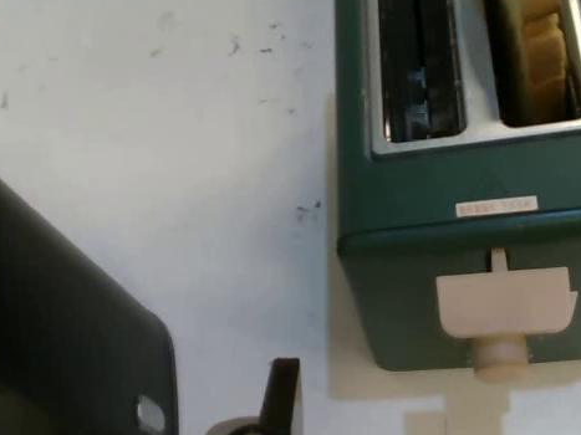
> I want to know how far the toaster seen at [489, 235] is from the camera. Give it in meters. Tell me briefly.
I'd estimate 0.287m.
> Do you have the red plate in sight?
no
